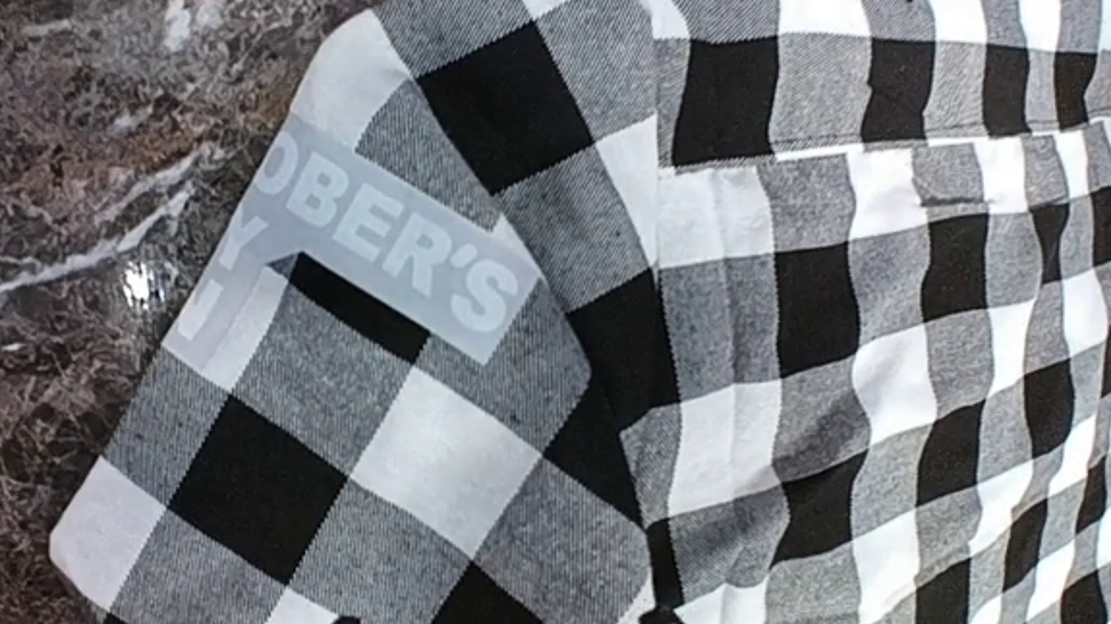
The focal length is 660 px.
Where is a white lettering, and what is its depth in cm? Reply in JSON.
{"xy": [362, 217], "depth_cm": 15.4}
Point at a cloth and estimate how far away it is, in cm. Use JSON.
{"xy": [787, 124], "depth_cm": 19.3}
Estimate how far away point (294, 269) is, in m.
0.15
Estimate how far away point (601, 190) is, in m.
0.18
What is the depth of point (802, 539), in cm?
20.2
